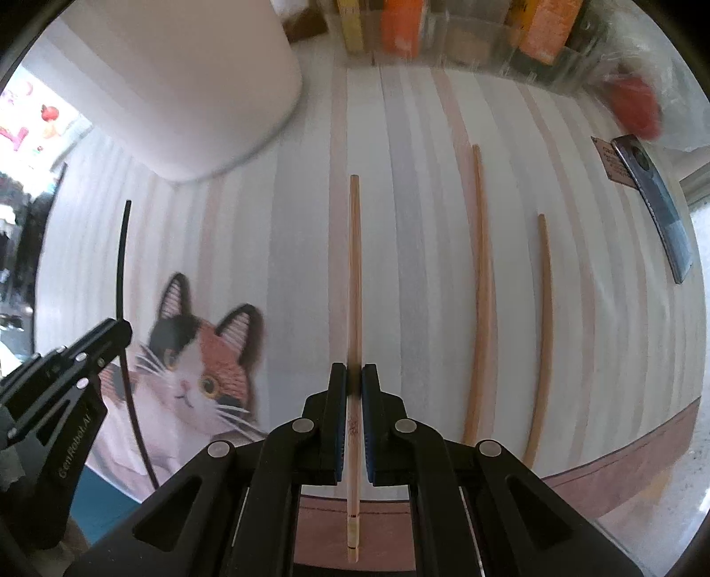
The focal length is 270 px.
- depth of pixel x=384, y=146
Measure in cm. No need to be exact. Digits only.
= 17
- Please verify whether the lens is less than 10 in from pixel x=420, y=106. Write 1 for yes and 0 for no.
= 1
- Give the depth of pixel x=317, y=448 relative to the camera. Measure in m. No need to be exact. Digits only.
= 0.07
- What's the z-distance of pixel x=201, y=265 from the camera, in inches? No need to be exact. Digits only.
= 8
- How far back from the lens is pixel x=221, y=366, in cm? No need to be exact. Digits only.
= 19
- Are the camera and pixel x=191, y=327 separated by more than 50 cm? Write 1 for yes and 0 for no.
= 0
